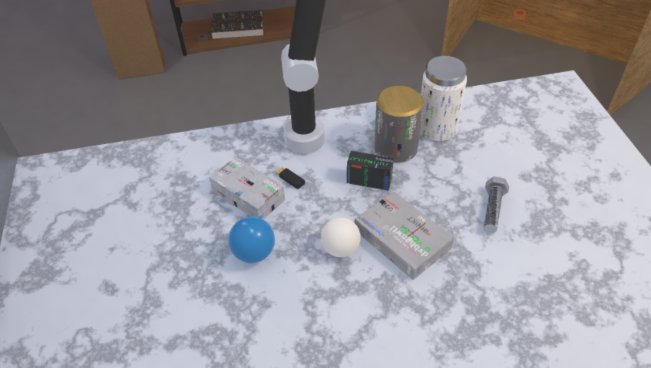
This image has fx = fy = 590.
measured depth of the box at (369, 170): 92.8 cm.
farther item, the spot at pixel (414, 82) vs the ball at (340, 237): The spot at pixel (414, 82).
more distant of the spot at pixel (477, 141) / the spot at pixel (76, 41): The spot at pixel (76, 41).
